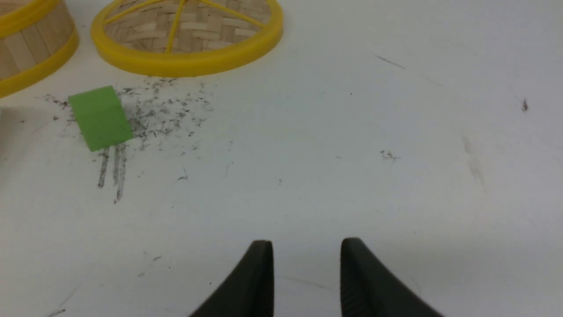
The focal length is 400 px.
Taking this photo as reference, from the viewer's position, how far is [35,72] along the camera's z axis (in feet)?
1.332

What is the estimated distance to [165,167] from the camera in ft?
1.040

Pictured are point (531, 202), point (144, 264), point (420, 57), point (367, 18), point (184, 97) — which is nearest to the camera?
point (144, 264)

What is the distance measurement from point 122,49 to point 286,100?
188 millimetres

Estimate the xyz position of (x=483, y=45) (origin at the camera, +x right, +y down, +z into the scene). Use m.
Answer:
(0.230, -0.143, 0.476)

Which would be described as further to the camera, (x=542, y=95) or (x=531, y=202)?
(x=542, y=95)

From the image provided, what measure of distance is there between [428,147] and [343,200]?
0.098 m

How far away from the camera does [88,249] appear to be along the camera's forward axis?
10.23 inches

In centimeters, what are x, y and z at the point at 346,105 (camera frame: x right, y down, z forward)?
(5.4, -5.9, 38.3)

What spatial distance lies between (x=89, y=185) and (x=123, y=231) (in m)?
0.058

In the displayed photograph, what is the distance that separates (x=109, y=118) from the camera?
32.1 centimetres

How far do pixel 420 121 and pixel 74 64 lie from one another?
1.202ft

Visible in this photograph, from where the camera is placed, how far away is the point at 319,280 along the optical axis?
24.5 cm

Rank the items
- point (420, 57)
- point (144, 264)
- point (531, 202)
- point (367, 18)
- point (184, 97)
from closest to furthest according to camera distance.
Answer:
point (144, 264) → point (531, 202) → point (184, 97) → point (420, 57) → point (367, 18)

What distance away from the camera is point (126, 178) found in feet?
1.008

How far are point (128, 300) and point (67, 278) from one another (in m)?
0.043

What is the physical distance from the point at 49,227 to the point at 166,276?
95mm

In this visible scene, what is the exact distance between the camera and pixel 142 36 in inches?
17.05

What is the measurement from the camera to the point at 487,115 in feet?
1.220

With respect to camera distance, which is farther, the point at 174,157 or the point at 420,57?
the point at 420,57

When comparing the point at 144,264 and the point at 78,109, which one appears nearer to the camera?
the point at 144,264

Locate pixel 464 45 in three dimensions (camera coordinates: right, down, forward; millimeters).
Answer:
(207, -143, 475)

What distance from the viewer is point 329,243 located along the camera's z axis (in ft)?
0.872
